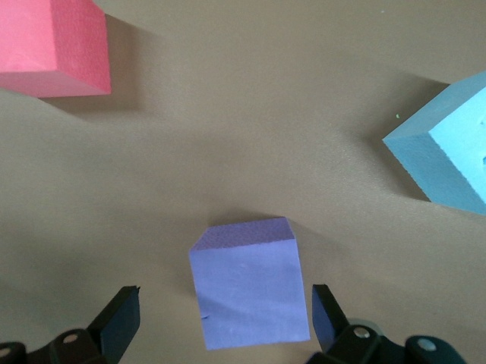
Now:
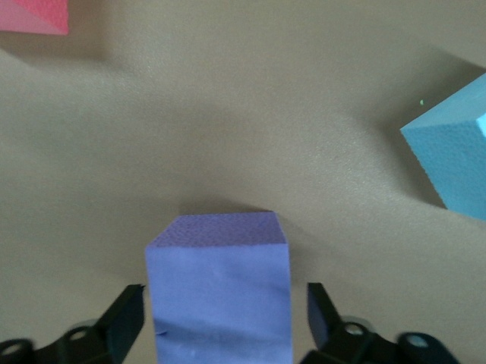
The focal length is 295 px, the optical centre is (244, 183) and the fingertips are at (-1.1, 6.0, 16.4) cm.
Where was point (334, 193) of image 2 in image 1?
[333, 197]
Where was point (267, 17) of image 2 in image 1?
[264, 62]
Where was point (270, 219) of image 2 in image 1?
[282, 223]
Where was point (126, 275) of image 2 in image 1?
[177, 275]
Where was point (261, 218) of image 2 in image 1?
[275, 222]
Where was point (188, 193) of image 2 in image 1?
[214, 208]
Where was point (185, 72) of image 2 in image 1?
[203, 112]
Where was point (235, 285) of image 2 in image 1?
[258, 274]
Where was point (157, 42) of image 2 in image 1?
[179, 91]
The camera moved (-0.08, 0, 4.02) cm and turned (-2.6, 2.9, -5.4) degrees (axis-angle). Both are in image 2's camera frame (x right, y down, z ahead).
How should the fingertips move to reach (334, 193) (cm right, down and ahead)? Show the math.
Same point in image 1: (333, 197)
Lens distortion: small
With the camera's turn undone = (333, 197) rotated by (2.6, -2.9, 5.4) degrees = (316, 191)
Parallax in x = 316 - 334 = -18 px
Pixels from centre = 316 - 244 = 72 px
Depth = (focal length · move right - pixels from centre · move ahead) / parallax = (295 · (-0.08) - 72 · 4.02) / (-18) = (-23.6 - 289.44) / (-18) = -313.04 / (-18) = 17.4 cm
Right of the camera = (x - centre x) · depth / focal length = (334 - 244) · 17.4 / 295 = 5.3 cm
Down from the camera = (y - centre y) · depth / focal length = (193 - 183) · 17.4 / 295 = 0.6 cm
Offset = (right, down, depth) - fingertips = (5.3, 0.6, 17.4) - (-1.1, 6.0, 16.4) = (6.4, -5.4, 1.0) cm
If I closed now, would that point be between the fingertips? no
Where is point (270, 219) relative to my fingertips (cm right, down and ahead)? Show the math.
Same point in image 1: (282, 223)
Lens distortion: small
With the camera's turn undone = (282, 223) rotated by (2.6, -2.9, 5.4) degrees = (264, 212)
Parallax in y = 212 - 219 = -7 px, too small to triangulate
Estimated depth ≈ 15.8 cm
Right of the camera = (x - centre x) · depth / focal length = (270 - 244) · 15.8 / 295 = 1.4 cm
Down from the camera = (y - centre y) · depth / focal length = (219 - 183) · 15.8 / 295 = 1.9 cm
Offset = (right, down, depth) - fingertips = (1.4, 1.9, 15.8) - (-1.1, 6.0, 16.4) = (2.5, -4.1, -0.6) cm
If I closed now, would that point be between the fingertips? no
